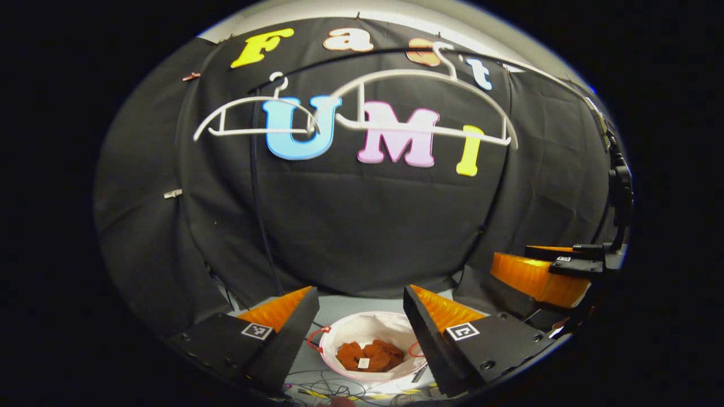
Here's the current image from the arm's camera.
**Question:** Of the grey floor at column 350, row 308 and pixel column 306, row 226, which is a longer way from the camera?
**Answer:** the grey floor at column 350, row 308

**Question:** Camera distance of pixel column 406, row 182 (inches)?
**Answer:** 30.0 inches

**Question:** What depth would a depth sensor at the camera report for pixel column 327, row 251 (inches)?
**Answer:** 33.7 inches

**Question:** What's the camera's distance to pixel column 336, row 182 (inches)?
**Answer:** 28.5 inches

